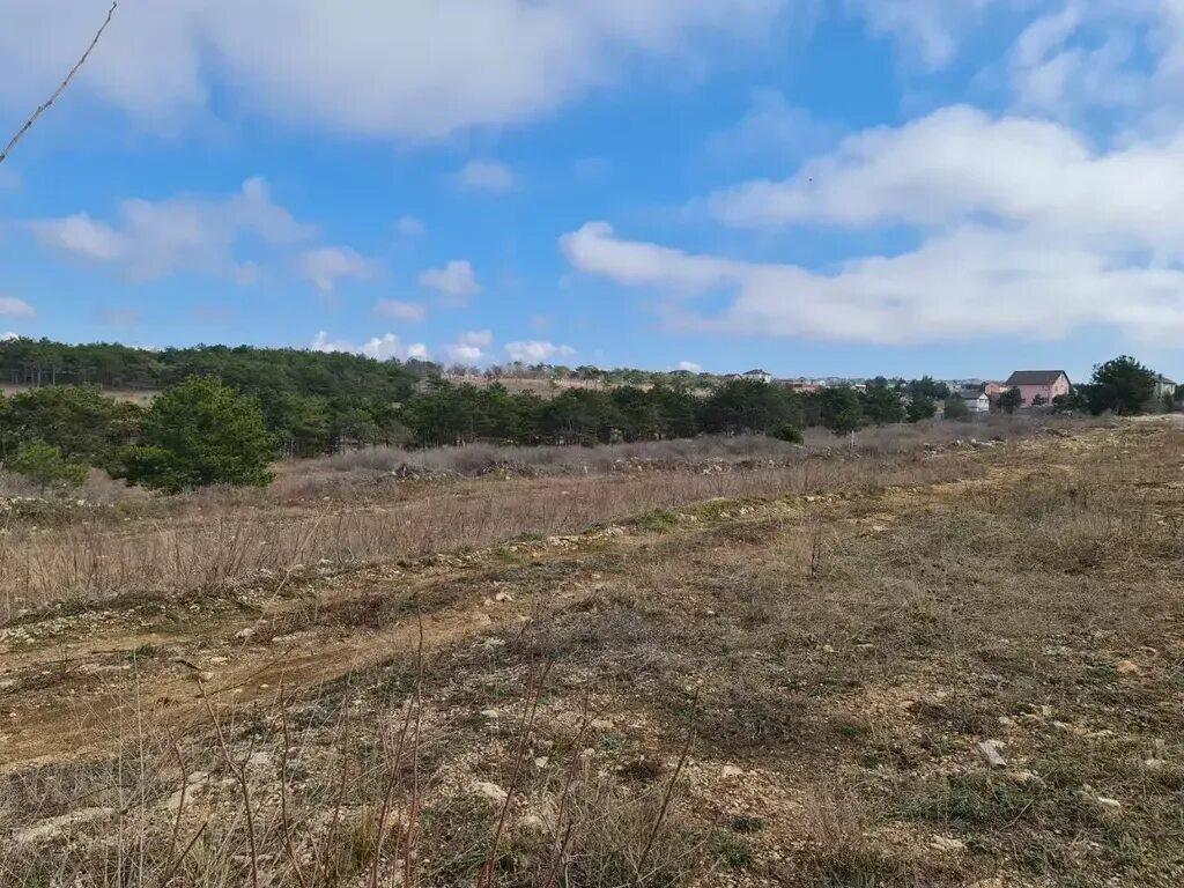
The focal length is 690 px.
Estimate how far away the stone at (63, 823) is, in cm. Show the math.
Edge pixels: (14, 842), (110, 807)
Real size ≈ 38.7 cm
Apparent size = √((110 - 14)² + (842 - 807)²) = 102 px
Depth = focal length × real size / apparent size = 690 × 38.7 / 102 = 261.8 cm
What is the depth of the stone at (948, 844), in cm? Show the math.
Edge pixels: (930, 841), (966, 848)
Real size ≈ 14.0 cm
Apparent size = √((966 - 930)² + (848 - 841)²) = 37 px
Depth = focal length × real size / apparent size = 690 × 14.0 / 37 = 261.1 cm
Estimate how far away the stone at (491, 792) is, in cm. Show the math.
Edge pixels: (473, 784), (506, 799)
Real size ≈ 15.6 cm
Apparent size = √((506 - 473)² + (799 - 784)²) = 36 px
Depth = focal length × real size / apparent size = 690 × 15.6 / 36 = 299.0 cm
